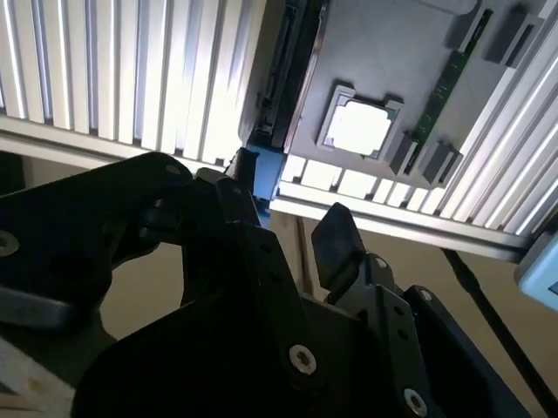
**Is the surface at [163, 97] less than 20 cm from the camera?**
Nope

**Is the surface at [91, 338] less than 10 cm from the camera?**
Yep

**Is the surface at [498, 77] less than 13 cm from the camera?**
Nope

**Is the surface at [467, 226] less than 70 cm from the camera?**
Yep

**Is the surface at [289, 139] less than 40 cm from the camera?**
Yep

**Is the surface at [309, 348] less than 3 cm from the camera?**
Nope

